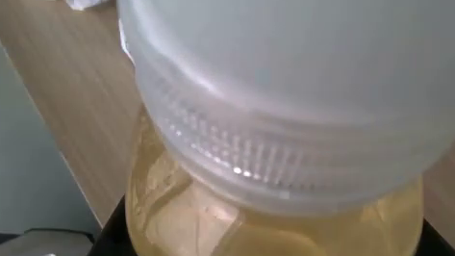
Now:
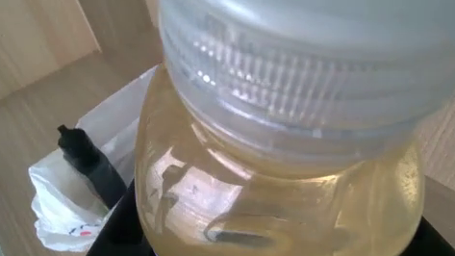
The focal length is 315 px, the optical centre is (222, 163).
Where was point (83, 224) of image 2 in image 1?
out of view
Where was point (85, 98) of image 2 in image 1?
out of view
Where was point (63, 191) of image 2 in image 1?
out of view
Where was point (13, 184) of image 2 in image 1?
out of view
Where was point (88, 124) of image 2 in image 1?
out of view
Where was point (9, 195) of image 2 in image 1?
out of view
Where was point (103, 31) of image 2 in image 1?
out of view
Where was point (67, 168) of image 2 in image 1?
out of view
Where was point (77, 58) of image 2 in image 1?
out of view
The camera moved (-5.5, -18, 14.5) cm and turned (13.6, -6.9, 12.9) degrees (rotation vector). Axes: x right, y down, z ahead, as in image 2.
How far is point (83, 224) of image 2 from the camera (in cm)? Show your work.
In image 1: out of view, so can't triangulate
Estimated depth ≈ 35.9 cm
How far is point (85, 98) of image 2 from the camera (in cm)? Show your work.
In image 1: out of view, so can't triangulate
Estimated depth ≈ 63.8 cm
